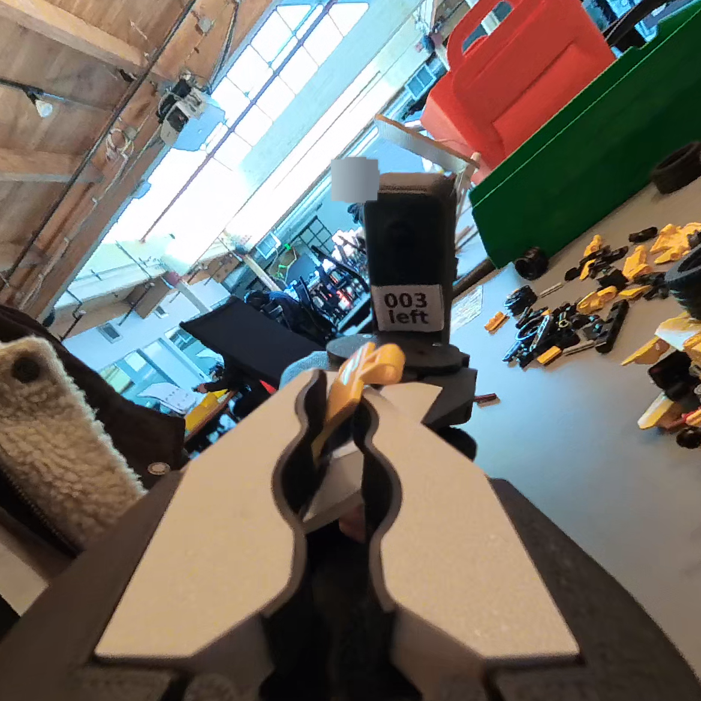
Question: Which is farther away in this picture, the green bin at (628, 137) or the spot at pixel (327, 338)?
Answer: The spot at pixel (327, 338)

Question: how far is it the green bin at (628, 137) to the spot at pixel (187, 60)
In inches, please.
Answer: ~214.9 inches

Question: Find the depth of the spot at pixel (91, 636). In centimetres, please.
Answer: ~6.0 centimetres

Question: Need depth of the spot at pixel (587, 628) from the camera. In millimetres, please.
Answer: ~62 millimetres

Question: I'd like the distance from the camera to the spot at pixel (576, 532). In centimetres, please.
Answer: ~21.6 centimetres

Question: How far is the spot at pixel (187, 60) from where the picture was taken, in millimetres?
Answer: ~5074 millimetres

